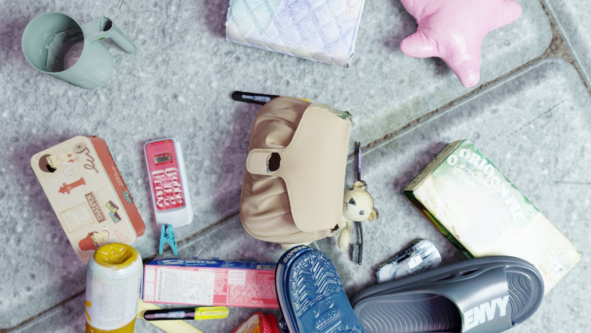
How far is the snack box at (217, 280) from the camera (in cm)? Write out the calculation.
Endpoints: (143, 279), (274, 285)
Real span ≈ 19.2 cm
Span in the image = √((274 − 143)² + (285 − 279)²) = 131 px
Focal length ≈ 420 px
Depth = focal length × real span / span in the image = 420 × 19.2 / 131 = 61.6 cm
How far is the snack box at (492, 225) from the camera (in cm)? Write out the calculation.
Endpoints: (430, 162), (554, 285)
Real span ≈ 25.7 cm
Span in the image = √((554 − 430)² + (285 − 162)²) = 175 px
Depth = focal length × real span / span in the image = 420 × 25.7 / 175 = 61.7 cm
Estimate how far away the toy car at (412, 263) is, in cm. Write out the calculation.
Endpoints: (375, 271), (439, 252)
Real span ≈ 10.0 cm
Span in the image = √((439 − 375)² + (271 − 252)²) = 67 px
Depth = focal length × real span / span in the image = 420 × 10.0 / 67 = 62.7 cm
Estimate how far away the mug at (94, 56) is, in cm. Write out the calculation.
Endpoints: (22, 48), (136, 48)
Real span ≈ 16.4 cm
Span in the image = 136 − 22 = 114 px
Depth = focal length × real span / span in the image = 420 × 16.4 / 114 = 60.4 cm
